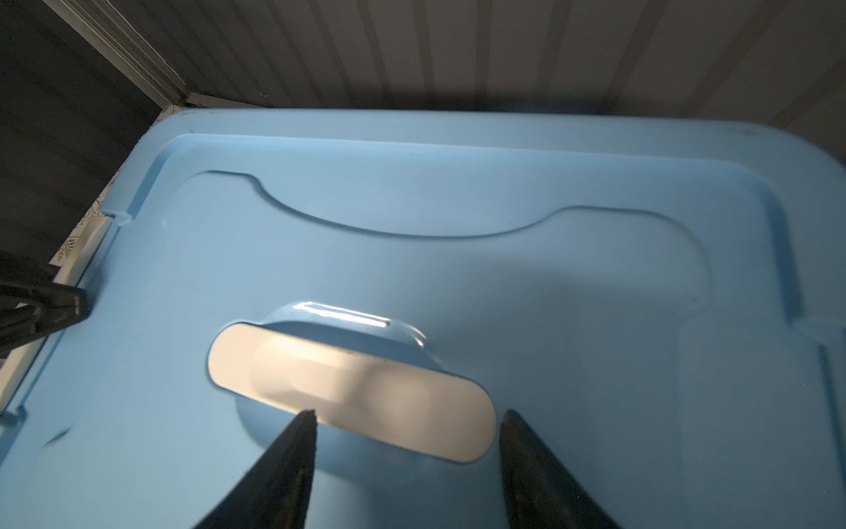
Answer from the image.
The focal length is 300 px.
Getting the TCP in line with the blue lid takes 7 cm right and 4 cm up.
